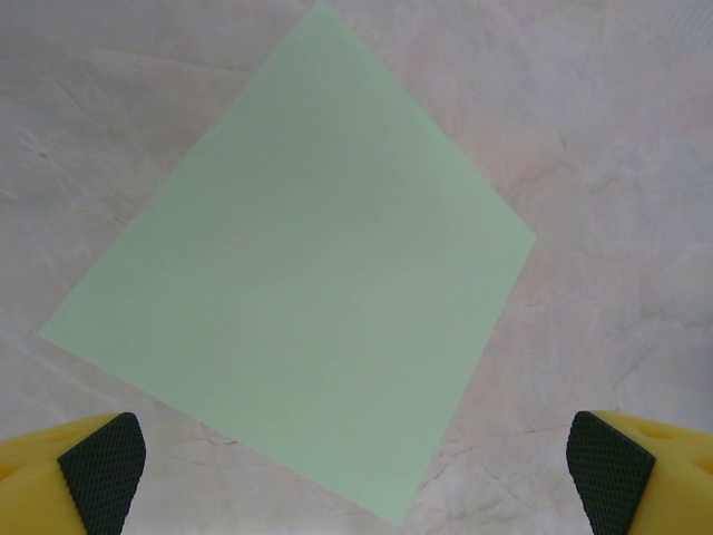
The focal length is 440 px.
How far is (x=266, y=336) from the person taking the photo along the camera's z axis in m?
0.192

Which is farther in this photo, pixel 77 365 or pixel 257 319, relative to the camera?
pixel 257 319

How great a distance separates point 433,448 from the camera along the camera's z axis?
9.34 inches

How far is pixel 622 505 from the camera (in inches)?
2.96

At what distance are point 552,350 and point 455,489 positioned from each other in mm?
112

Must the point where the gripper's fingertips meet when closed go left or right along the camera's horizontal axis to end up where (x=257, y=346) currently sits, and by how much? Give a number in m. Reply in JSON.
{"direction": "left", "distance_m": 0.041}

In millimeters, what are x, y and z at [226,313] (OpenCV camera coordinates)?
(-52, 19, 184)

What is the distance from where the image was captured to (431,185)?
0.240m

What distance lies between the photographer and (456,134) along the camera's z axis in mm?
250

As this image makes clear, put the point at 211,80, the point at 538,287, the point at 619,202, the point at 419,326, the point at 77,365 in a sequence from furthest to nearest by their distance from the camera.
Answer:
the point at 619,202
the point at 538,287
the point at 419,326
the point at 211,80
the point at 77,365

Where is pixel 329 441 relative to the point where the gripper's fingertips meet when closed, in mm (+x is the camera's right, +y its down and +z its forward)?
(-11, 46, 113)

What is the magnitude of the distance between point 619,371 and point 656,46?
27.3 centimetres

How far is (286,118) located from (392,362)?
0.130m

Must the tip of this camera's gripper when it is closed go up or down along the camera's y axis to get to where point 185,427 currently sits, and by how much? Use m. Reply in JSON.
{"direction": "down", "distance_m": 0.028}

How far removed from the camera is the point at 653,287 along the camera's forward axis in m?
0.354

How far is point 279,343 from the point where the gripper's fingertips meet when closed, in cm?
10.7

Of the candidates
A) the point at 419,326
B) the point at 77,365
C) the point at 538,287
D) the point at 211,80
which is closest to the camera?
the point at 77,365

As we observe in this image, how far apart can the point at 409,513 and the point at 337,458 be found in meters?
0.057

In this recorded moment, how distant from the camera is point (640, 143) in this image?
1.141 feet

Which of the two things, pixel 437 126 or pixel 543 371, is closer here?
pixel 437 126

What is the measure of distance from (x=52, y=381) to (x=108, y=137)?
0.091m

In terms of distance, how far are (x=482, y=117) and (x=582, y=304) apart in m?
0.150

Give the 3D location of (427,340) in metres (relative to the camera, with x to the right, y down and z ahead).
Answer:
(0.042, 0.039, 0.236)

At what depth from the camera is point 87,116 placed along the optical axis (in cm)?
16.0

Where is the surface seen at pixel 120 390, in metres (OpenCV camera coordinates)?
(-0.086, 0.046, 0.163)

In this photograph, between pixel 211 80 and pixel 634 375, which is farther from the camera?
pixel 634 375

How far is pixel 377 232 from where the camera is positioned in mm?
222
